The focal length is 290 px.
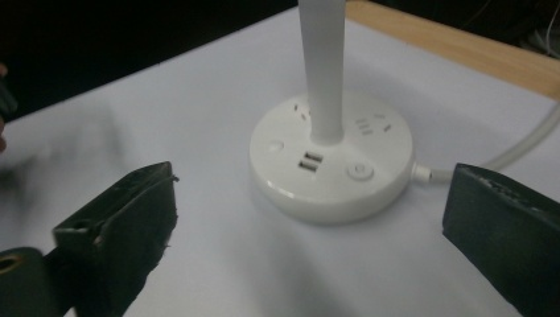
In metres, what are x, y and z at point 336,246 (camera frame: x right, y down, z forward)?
(0.036, 0.056, 0.182)

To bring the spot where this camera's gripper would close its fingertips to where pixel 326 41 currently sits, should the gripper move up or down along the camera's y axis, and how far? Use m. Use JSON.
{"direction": "up", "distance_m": 0.066}

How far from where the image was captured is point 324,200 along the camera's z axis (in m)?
0.173

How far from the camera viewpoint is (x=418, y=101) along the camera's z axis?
10.35 inches

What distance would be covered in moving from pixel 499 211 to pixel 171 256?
18.7 cm

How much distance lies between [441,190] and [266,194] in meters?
0.121

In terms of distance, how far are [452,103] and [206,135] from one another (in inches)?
8.89

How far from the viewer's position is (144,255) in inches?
2.76

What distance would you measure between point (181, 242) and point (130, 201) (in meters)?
0.148

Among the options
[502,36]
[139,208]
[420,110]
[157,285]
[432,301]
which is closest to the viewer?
[139,208]

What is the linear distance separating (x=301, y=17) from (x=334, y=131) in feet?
0.250

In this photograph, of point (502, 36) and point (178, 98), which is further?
point (502, 36)

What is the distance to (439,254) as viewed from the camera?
0.169 meters

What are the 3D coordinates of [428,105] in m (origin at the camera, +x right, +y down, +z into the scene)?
(0.134, -0.048, 0.257)

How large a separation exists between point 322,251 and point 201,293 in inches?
3.12

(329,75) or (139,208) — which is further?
(329,75)

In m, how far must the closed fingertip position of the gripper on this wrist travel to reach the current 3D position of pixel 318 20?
0.079

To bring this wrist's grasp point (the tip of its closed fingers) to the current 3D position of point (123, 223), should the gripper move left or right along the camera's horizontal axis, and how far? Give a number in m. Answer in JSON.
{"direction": "left", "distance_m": 0.043}

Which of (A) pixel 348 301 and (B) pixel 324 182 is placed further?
(B) pixel 324 182

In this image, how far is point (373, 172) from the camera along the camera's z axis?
17.8 cm

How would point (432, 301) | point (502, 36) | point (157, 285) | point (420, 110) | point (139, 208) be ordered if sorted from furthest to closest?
point (502, 36), point (420, 110), point (157, 285), point (432, 301), point (139, 208)

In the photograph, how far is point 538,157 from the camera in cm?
20.3

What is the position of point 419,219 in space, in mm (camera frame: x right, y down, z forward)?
(91, 40, 186)

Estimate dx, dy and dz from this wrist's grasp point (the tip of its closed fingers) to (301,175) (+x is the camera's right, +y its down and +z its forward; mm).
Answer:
(6, 4, 75)

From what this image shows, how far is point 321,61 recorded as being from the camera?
0.156 m

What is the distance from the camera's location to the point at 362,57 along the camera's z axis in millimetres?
327

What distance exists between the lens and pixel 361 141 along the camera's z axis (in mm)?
198
